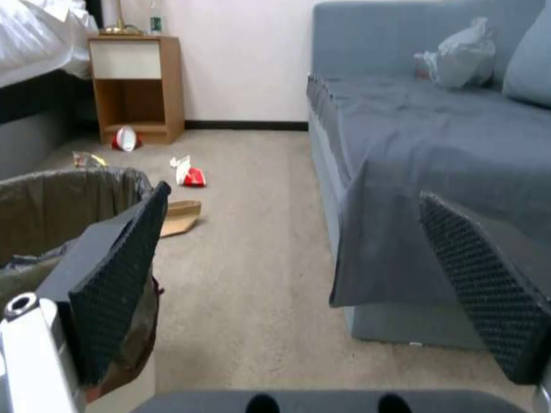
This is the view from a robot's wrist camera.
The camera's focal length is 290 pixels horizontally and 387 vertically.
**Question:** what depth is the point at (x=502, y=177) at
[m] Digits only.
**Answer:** 0.414

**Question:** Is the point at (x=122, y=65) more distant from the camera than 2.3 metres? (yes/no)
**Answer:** no

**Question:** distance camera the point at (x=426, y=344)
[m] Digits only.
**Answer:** 0.550

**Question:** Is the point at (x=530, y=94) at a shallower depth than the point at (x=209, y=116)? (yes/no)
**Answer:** yes

